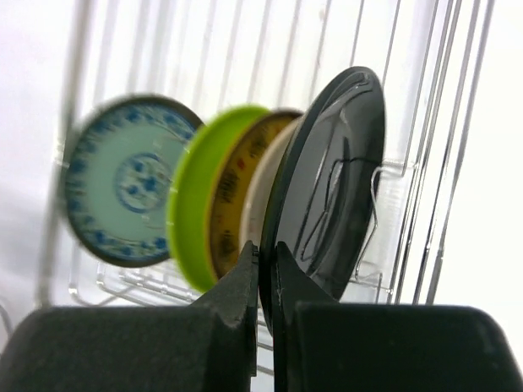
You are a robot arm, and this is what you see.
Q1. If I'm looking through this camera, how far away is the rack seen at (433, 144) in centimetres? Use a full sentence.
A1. Along the camera's viewing axis, the rack seen at (433, 144) is 28.5 cm out.

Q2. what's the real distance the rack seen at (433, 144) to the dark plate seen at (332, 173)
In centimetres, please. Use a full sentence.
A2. As the crow flies, the rack seen at (433, 144) to the dark plate seen at (332, 173) is 14.4 cm.

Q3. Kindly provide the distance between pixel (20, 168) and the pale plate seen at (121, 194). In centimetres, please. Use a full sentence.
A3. A string stretched from pixel (20, 168) to the pale plate seen at (121, 194) would measure 27.2 cm.

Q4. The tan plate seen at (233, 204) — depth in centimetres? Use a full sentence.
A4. The estimated depth of the tan plate seen at (233, 204) from the camera is 21.4 cm.

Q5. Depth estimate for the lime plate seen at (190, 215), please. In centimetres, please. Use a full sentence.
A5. The lime plate seen at (190, 215) lies at roughly 20.9 cm from the camera.

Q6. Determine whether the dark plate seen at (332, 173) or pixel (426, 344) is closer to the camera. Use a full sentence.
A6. From the camera's viewpoint, the closer of the dark plate seen at (332, 173) and pixel (426, 344) is pixel (426, 344).

